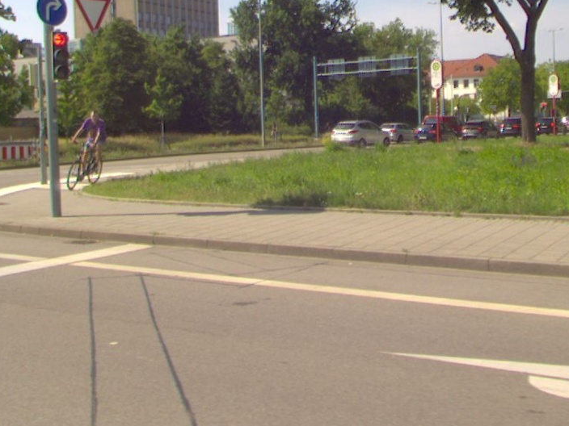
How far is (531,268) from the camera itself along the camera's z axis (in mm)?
8544

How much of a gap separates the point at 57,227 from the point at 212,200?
10.2 ft

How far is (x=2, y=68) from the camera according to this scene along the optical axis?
2169 inches

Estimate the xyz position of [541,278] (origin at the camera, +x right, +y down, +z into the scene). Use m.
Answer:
(2.69, 0.65, 8.33)

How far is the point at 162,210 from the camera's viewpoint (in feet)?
47.0

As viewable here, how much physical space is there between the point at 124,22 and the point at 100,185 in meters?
54.2

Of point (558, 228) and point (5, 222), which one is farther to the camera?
point (5, 222)

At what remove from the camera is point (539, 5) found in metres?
26.9

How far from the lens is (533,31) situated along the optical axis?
27.5 meters

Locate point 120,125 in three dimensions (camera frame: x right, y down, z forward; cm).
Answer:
(-1461, -755, 7053)

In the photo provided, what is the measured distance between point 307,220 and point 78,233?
3.55 metres

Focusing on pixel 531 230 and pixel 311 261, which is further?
pixel 531 230

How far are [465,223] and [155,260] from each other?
4428 millimetres

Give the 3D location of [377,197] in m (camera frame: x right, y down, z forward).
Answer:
(1.66, -0.27, 14.04)

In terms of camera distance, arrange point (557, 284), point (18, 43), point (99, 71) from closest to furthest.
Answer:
point (557, 284)
point (18, 43)
point (99, 71)

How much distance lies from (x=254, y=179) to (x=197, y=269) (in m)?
8.51

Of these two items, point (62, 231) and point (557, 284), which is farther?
point (62, 231)

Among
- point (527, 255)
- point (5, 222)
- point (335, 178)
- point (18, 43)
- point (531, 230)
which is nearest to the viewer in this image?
point (527, 255)

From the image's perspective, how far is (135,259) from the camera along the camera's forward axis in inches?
401

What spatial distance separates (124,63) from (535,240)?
210 feet

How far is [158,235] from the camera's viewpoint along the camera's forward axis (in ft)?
38.1

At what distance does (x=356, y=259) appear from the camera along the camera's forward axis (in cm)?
974

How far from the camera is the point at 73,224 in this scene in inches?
512
